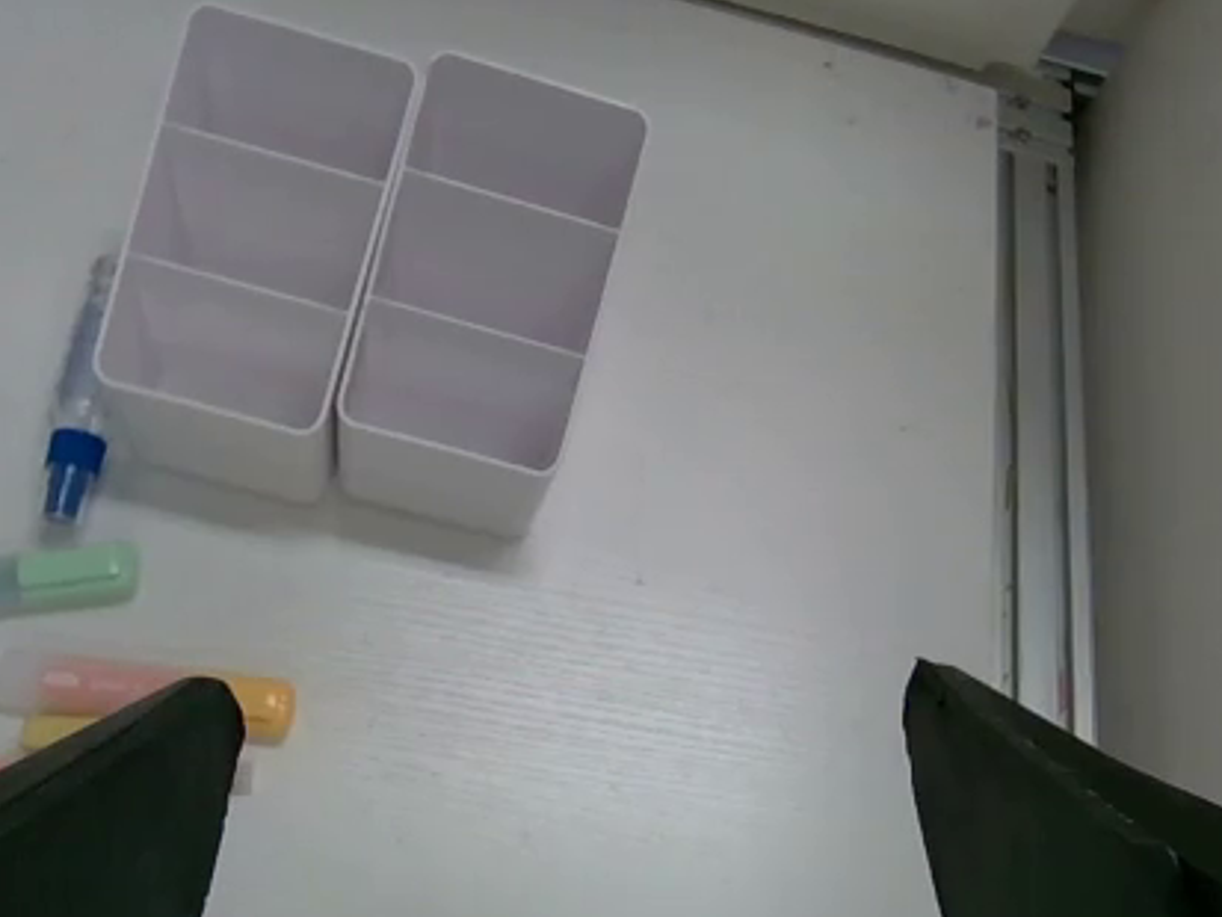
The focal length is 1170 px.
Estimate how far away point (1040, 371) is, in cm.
65.3
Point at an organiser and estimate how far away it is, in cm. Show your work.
Location: (489, 282)
Opposite edges: (426, 513), (541, 81)
Apparent span = sqrt((541 - 426)^2 + (513 - 81)^2) = 447 px
True span ≈ 19.0 cm
Distance = focal length * true span / apparent span = 1170 * 19.0 / 447 = 49.7 cm
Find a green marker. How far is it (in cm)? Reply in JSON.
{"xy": [34, 581], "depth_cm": 47.8}
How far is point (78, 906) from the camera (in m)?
0.105
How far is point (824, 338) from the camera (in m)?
0.627
